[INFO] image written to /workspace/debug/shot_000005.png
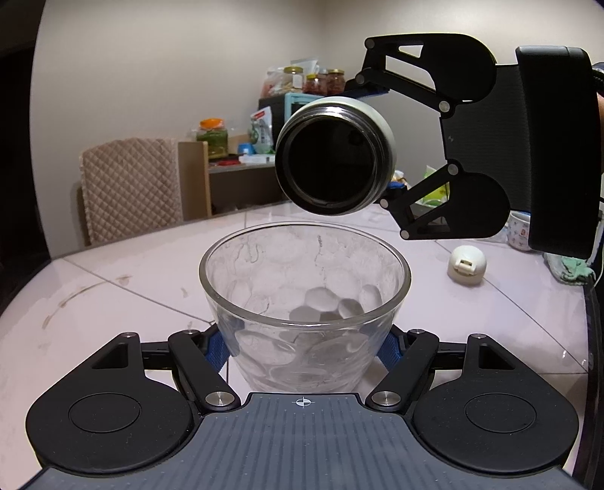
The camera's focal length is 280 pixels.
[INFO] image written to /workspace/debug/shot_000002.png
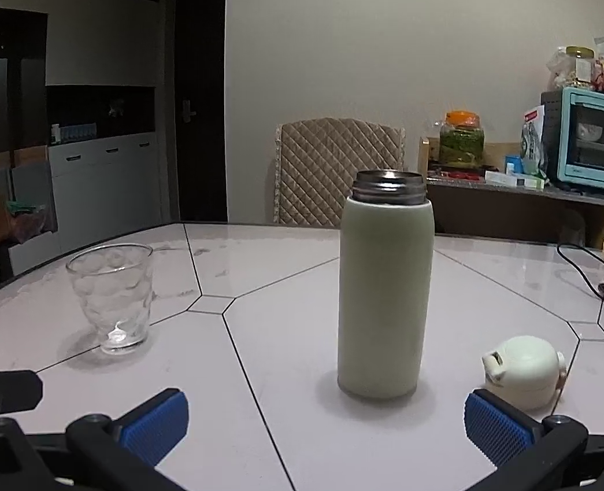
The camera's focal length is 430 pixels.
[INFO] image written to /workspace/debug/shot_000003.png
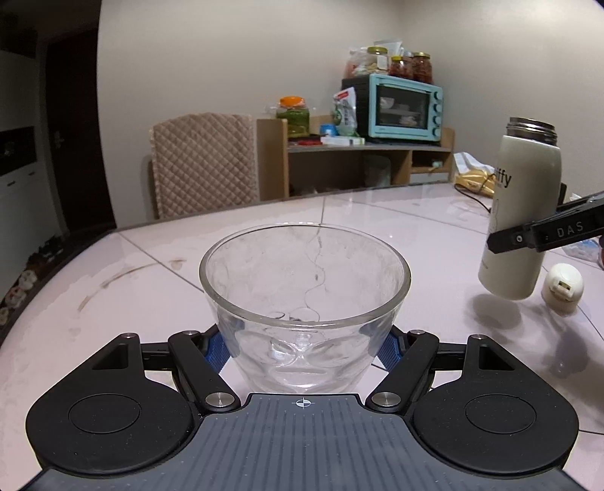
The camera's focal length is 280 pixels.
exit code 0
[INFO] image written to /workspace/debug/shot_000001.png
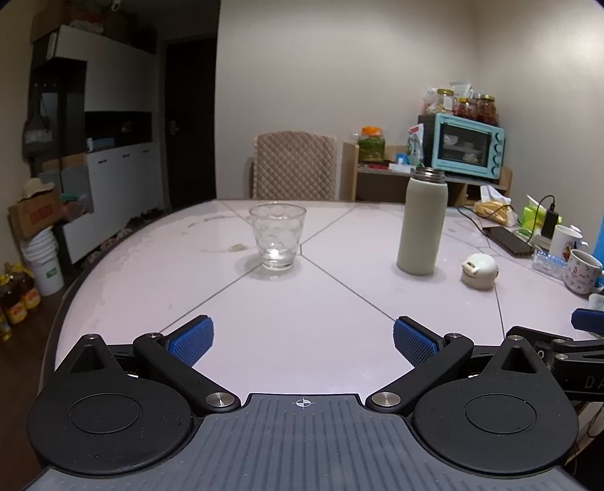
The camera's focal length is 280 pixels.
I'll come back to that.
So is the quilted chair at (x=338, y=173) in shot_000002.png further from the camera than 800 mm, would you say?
yes
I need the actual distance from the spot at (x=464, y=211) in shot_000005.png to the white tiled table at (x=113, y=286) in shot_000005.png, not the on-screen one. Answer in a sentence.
The Euclidean distance from the spot at (x=464, y=211) in shot_000005.png to the white tiled table at (x=113, y=286) in shot_000005.png measures 407 mm.
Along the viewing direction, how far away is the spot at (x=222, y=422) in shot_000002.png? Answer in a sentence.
Seen from the camera, the spot at (x=222, y=422) in shot_000002.png lies at a depth of 283 mm.
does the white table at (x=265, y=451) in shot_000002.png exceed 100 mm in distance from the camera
yes
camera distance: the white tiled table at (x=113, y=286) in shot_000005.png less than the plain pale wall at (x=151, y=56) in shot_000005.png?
yes
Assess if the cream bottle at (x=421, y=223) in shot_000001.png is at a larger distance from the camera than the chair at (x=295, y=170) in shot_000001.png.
no
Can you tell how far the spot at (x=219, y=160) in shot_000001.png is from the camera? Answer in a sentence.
In camera coordinates, the spot at (x=219, y=160) in shot_000001.png has a depth of 1525 mm.
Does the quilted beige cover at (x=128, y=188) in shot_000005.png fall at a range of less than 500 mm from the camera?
no
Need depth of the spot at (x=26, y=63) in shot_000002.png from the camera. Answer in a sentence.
From the lens, the spot at (x=26, y=63) in shot_000002.png is about 1947 mm away.
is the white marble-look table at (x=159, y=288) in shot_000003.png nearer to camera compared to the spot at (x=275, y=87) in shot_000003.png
yes
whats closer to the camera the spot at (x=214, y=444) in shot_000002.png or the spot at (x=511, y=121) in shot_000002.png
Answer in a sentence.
Between the spot at (x=214, y=444) in shot_000002.png and the spot at (x=511, y=121) in shot_000002.png, the one more in the foreground is the spot at (x=214, y=444) in shot_000002.png.
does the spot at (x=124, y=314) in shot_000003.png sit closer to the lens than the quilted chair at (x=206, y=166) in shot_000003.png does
yes
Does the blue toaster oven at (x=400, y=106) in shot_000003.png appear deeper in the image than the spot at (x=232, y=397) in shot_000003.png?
yes
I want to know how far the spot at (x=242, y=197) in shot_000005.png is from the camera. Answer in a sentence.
In camera coordinates, the spot at (x=242, y=197) in shot_000005.png has a depth of 1387 mm.
